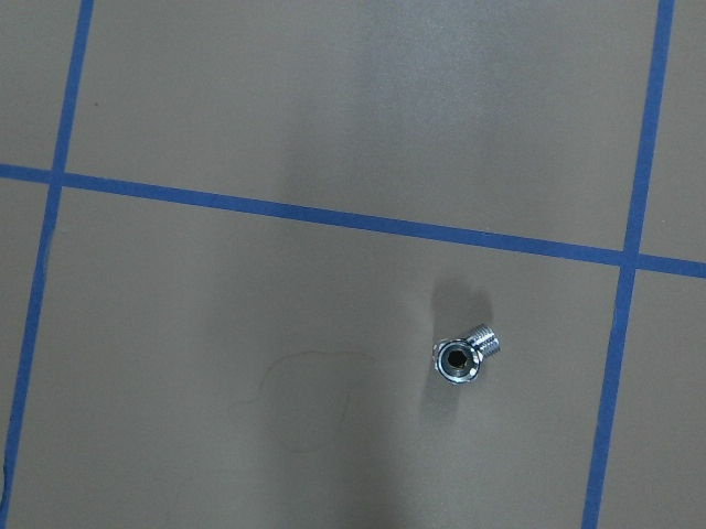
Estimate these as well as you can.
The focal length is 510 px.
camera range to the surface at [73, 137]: 36.7 cm
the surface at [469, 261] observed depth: 34.1 cm
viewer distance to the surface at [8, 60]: 37.3 cm
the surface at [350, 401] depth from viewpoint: 34.6 cm
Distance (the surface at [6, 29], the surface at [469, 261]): 37.8 cm
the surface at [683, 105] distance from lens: 33.0 cm
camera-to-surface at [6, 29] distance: 37.4 cm
